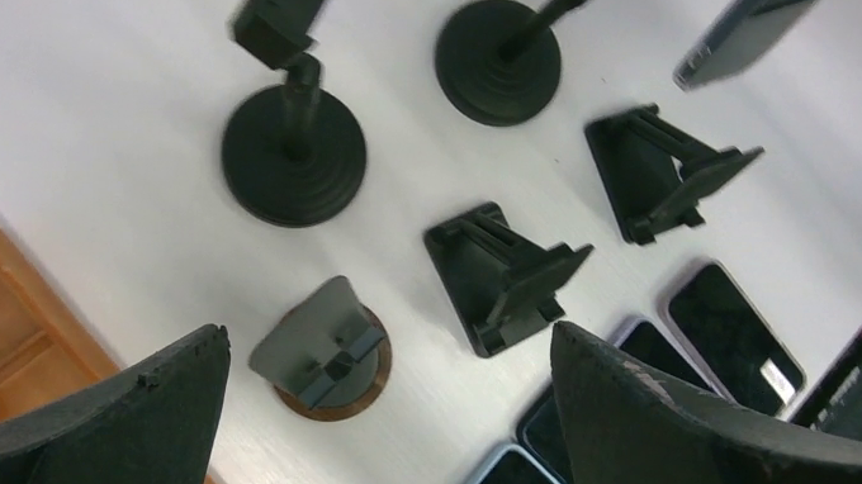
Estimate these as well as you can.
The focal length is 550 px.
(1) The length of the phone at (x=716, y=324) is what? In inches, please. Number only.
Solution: 5.7
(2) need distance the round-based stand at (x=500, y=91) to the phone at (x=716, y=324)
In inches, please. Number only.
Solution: 10.9
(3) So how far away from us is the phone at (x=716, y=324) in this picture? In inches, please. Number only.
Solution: 18.8
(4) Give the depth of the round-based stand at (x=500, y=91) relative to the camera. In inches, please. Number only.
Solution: 17.9
